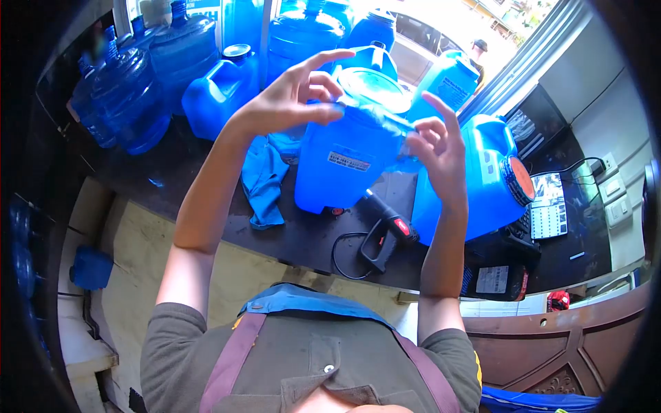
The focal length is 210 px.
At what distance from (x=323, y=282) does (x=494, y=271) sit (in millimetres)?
1078

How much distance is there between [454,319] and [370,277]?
34.1 centimetres

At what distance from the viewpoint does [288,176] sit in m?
0.648

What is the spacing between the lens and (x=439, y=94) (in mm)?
694

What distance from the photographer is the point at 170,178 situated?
2.637ft

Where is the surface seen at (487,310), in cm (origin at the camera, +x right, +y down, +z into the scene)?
(123.1, 80.0, 124.3)

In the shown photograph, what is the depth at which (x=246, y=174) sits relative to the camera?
0.608 m

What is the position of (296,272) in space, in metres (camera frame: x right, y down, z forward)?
(-0.265, 0.413, 1.384)

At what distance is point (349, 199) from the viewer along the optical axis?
0.546m

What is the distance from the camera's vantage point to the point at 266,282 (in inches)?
53.18

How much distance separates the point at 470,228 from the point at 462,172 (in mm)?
363

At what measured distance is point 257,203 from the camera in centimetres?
58.6

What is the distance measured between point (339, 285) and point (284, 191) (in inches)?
39.47

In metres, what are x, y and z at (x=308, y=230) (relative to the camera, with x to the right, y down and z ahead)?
(-0.079, 0.054, 0.618)

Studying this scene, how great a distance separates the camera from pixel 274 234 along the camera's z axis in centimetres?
58.2

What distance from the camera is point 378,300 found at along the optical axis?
1.447 meters
